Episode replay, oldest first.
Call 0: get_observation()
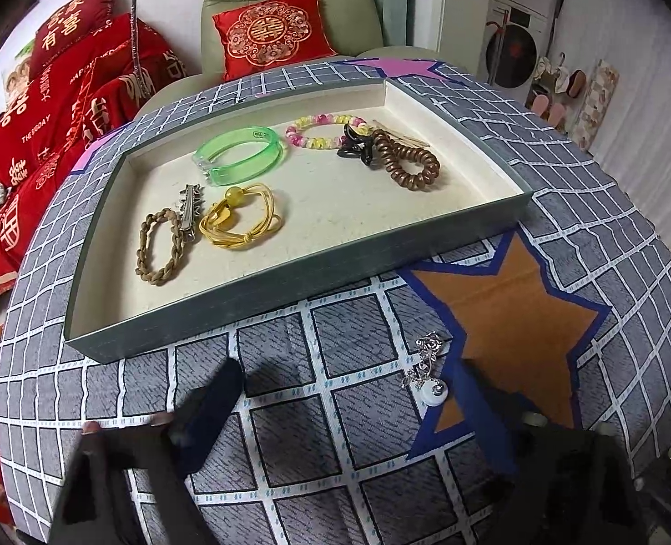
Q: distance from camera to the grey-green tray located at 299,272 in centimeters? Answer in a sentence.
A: The distance between the lens and the grey-green tray located at 299,272 is 12.3 cm.
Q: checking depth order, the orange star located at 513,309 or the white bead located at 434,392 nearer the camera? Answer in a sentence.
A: Between the orange star located at 513,309 and the white bead located at 434,392, the one closer to the camera is the white bead.
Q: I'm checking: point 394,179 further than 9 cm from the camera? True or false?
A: true
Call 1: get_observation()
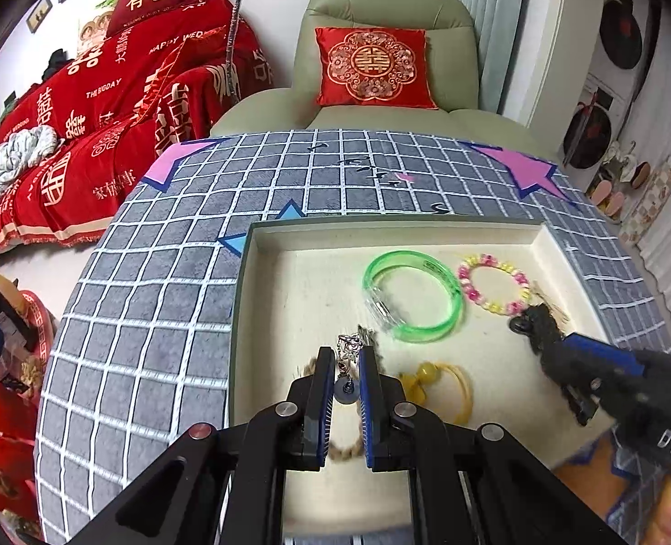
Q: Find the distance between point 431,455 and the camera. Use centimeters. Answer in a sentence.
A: From the lens, point 431,455 is about 5.7 cm away.
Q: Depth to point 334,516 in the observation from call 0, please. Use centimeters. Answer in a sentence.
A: Point 334,516 in the observation from call 0 appears at a camera distance of 8.4 cm.
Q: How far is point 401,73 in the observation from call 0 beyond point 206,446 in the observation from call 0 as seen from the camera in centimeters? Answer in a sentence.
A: The depth of point 401,73 in the observation from call 0 minus the depth of point 206,446 in the observation from call 0 comes out to 30.1 cm.
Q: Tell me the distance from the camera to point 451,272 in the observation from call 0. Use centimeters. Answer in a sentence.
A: Looking through the camera, point 451,272 in the observation from call 0 is about 14.9 cm away.
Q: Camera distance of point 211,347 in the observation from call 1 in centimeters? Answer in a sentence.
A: The z-distance from the camera to point 211,347 in the observation from call 1 is 18.4 cm.
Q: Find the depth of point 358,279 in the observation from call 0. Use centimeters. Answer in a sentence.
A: Point 358,279 in the observation from call 0 has a depth from the camera of 14.6 cm.
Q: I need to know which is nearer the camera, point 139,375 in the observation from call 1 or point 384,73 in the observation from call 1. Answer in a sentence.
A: Between point 139,375 in the observation from call 1 and point 384,73 in the observation from call 1, the one closer to the camera is point 139,375 in the observation from call 1.
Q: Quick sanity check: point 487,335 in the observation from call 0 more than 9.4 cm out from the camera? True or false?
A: true
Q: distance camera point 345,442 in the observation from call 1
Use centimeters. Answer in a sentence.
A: Point 345,442 in the observation from call 1 appears at a camera distance of 14.4 cm.
